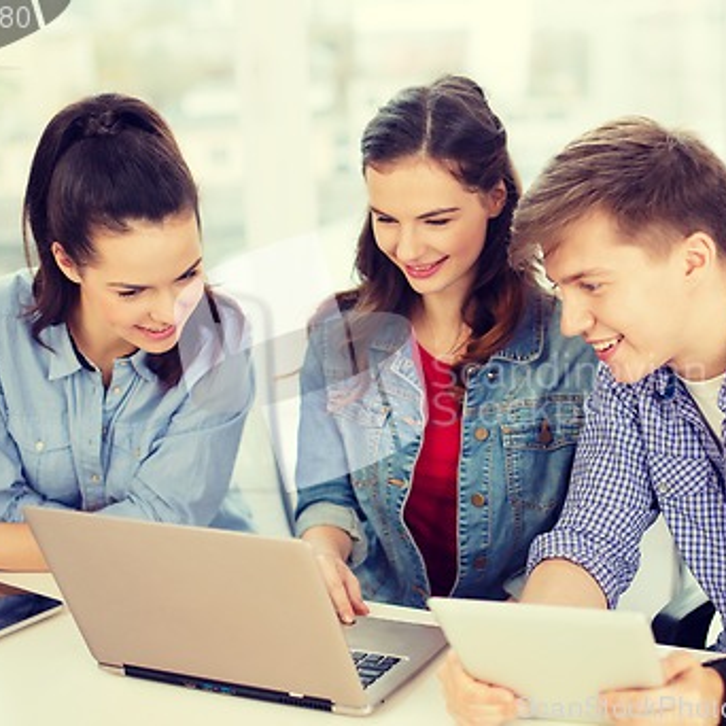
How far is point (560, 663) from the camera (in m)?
1.055
